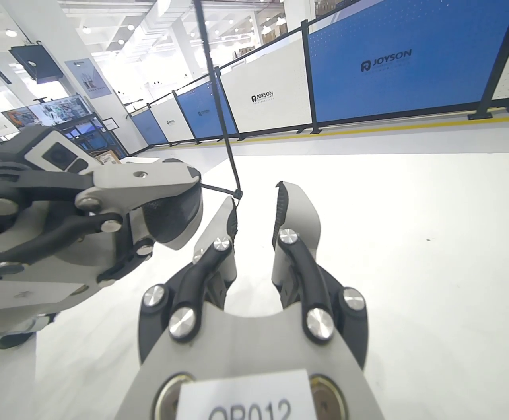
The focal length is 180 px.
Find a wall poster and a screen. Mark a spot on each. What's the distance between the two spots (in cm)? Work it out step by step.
Wall poster: at (88, 77), depth: about 378.5 cm
Screen: at (51, 109), depth: about 348.3 cm
Gap in the image plane: about 94.1 cm
Depth gap = 378.5 - 348.3 = 30.2 cm
Distance = sqrt(gap in the image plane^2 + depth gap^2) = sqrt(94.1^2 + 30.2^2) = 98.8 cm
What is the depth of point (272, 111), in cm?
253.2
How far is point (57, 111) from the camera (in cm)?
354.3
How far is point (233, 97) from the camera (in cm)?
271.5
